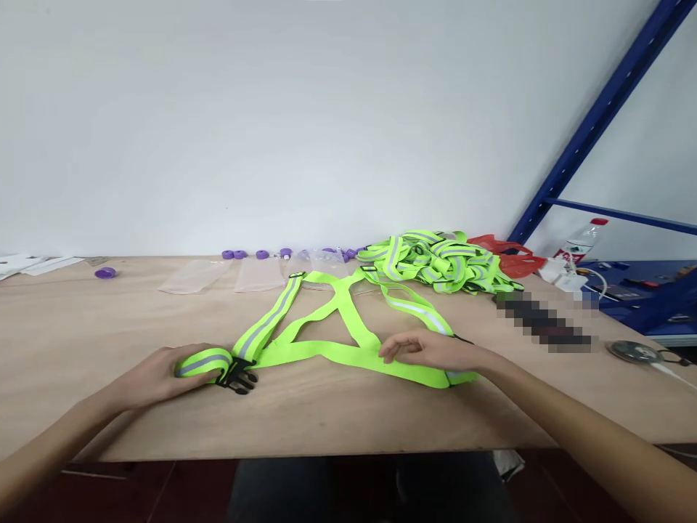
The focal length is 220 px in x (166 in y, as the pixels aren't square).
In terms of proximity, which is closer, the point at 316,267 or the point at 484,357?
the point at 484,357

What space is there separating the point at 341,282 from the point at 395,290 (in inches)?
5.51

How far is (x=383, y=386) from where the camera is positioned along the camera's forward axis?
13.61 inches

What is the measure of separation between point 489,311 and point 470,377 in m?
0.279

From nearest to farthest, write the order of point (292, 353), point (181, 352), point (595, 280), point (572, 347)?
point (181, 352), point (292, 353), point (572, 347), point (595, 280)

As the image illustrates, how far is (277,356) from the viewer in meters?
0.372

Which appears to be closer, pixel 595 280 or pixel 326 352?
pixel 326 352

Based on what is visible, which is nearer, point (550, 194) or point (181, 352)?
point (181, 352)

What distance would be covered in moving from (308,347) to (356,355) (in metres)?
0.083

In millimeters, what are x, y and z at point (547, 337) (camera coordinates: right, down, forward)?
(404, 206, 511)

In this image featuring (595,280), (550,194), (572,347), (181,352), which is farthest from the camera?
(595,280)

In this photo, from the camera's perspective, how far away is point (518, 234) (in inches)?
31.47

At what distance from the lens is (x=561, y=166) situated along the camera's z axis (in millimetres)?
652

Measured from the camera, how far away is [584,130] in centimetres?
59.1

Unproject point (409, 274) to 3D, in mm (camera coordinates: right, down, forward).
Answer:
(152, 43, 601)

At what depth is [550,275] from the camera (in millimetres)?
758

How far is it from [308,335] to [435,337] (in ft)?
0.716

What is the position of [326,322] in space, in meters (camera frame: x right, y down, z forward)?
(-0.049, 0.167, 0.465)

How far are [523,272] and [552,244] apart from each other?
1.005ft

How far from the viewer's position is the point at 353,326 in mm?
447

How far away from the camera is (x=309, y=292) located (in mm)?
558

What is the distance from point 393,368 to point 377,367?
2.5 centimetres

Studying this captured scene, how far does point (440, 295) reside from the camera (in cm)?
58.9
